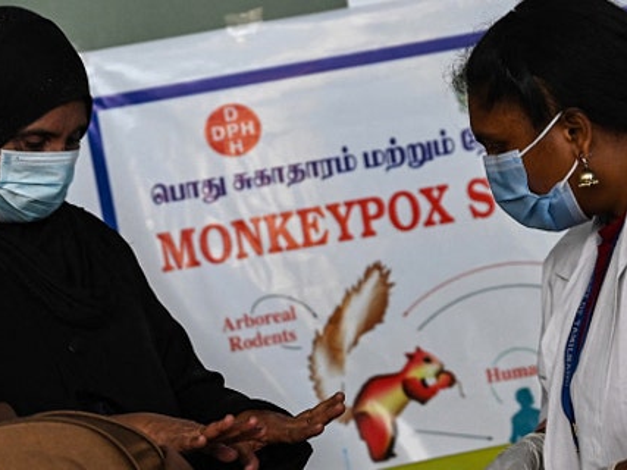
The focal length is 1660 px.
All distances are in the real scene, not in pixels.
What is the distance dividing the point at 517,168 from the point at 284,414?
26.6 inches

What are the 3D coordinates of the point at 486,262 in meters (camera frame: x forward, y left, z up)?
(4.29, -0.45, -0.07)

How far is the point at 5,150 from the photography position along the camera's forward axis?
10.2 ft

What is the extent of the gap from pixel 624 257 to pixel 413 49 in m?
1.64

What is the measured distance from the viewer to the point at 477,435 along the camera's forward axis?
4308 millimetres

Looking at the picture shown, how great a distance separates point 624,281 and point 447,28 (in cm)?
165

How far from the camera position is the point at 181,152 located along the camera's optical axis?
428cm

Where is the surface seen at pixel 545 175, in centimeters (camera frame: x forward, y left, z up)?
(281, -39, 10)

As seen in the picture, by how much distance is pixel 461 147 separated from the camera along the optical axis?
14.0 feet

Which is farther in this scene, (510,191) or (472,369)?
(472,369)

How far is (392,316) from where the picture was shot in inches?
169

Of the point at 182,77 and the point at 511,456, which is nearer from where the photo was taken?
the point at 511,456

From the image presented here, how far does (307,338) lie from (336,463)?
0.33 metres

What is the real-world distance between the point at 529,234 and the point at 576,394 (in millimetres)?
1545

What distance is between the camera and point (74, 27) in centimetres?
454

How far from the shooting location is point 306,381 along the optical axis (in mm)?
4317

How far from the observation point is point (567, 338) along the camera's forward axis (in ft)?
9.41

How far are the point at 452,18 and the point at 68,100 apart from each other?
1.37m

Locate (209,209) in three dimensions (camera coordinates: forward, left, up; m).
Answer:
(4.29, 0.27, 0.07)

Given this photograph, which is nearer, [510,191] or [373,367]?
[510,191]

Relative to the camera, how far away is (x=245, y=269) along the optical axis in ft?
14.1
